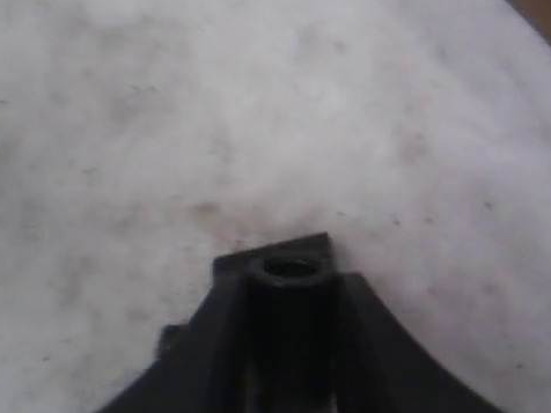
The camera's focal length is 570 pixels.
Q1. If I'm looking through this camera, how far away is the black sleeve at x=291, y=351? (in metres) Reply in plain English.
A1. The black sleeve at x=291, y=351 is at a depth of 0.11 metres.

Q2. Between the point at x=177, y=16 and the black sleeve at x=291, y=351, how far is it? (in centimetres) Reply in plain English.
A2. The real-world distance between the black sleeve at x=291, y=351 and the point at x=177, y=16 is approximately 12 centimetres.

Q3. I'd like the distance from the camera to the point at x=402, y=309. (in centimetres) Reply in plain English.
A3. In camera coordinates, the point at x=402, y=309 has a depth of 17 centimetres.

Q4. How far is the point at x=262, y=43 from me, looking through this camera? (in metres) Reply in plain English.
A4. In camera coordinates, the point at x=262, y=43 has a depth of 0.18 metres.

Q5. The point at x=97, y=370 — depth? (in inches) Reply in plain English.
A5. The point at x=97, y=370 has a depth from the camera of 7 inches.

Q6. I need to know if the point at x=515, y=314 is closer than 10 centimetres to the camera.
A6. No

